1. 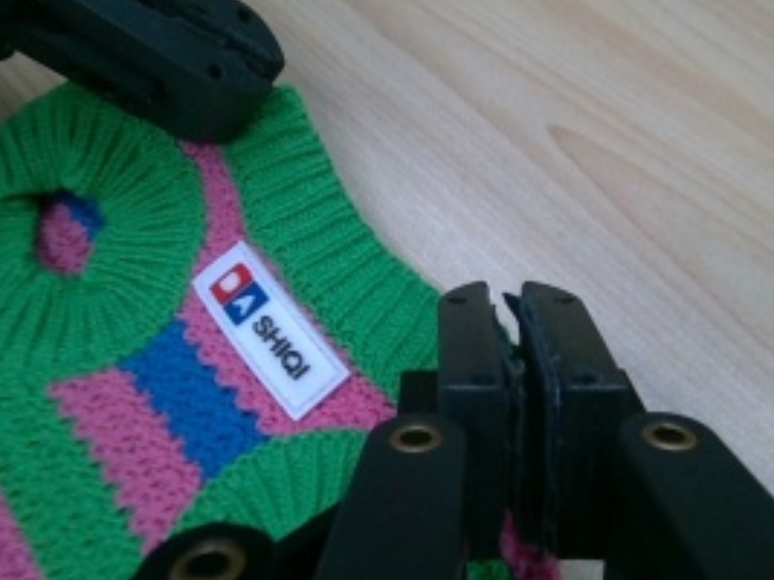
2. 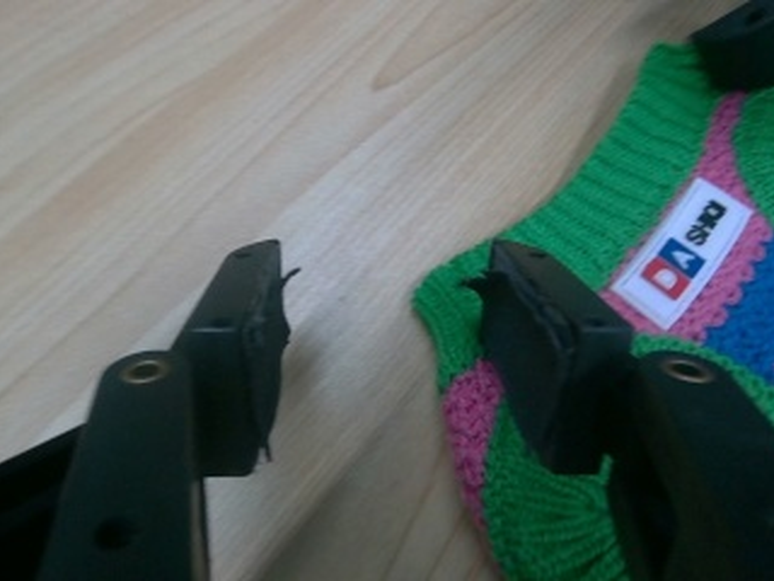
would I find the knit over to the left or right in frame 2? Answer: Right
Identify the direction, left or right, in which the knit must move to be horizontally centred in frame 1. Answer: Right
